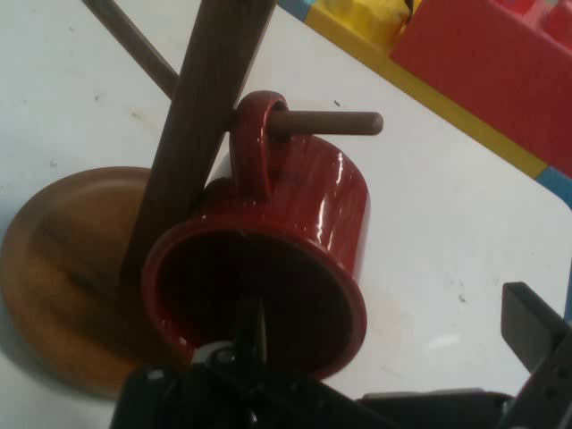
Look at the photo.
[request] Is the mug at 295,242 nearer to the point the photo was taken from than the spot at 401,103?
[reply] Yes.
[request] How far off is the spot at 281,323 from whoever took this picture? I need it in metres.
[reply] ~0.268 meters.
[request] Could you work out the distance between the spot at 232,72 and the mug at 295,242? I need it in metres.
[reply] ~0.068 meters.
[request] How much distance lies between the peg at 326,121 and the spot at 401,103, point to point? I need it in metres.
[reply] ~0.386 meters.
